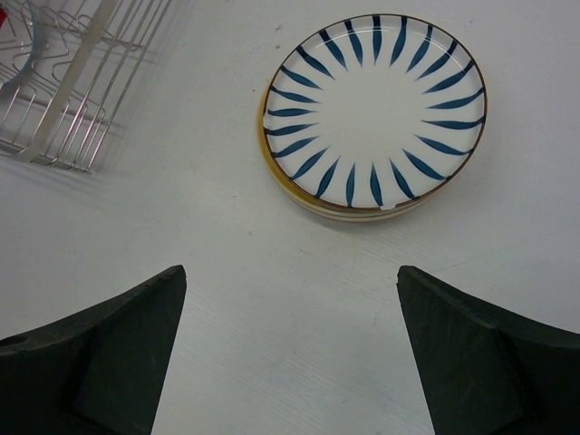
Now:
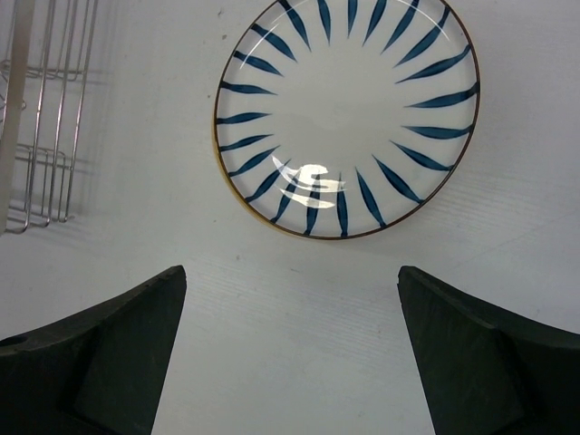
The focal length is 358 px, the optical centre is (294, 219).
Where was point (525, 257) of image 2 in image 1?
[512, 266]
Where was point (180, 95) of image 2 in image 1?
[227, 85]
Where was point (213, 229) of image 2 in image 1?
[232, 204]
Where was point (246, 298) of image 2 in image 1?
[251, 272]
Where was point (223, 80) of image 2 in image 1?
[281, 68]
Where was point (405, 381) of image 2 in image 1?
[393, 370]
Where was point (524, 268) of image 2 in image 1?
[510, 275]
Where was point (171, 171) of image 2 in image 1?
[203, 147]
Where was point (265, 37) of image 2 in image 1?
[324, 43]
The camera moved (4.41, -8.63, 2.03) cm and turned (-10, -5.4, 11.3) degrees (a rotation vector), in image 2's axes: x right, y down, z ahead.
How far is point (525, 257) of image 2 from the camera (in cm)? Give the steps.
Match in image 1: (512, 266)
Lens distortion: small
Without the rotation = (512, 266) rotated by (10, 5.4, -11.3) degrees = (561, 155)
Disparity in y = 155 − 257 = -102 px
Pixels from centre = 155 − 219 = -64 px
Depth = (focal length × move down − pixels from centre × move ahead) / disparity = (358 × (-8.63) − (-64) × 2.03) / (-102) = (-3089.54 − (-129.92)) / (-102) = -2959.62 / (-102) = 29.0 cm
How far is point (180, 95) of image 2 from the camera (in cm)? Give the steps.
Match in image 1: (227, 85)
Lens distortion: small
Without the rotation = (227, 85) rotated by (10, 5.4, -11.3) degrees = (224, 26)
Disparity in y = 26 − 95 = -69 px
Pixels from centre = 26 − 219 = -193 px
Depth = (focal length × move down − pixels from centre × move ahead) / disparity = (358 × (-8.63) − (-193) × 2.03) / (-69) = (-3089.54 − (-391.79)) / (-69) = -2697.75 / (-69) = 39.1 cm
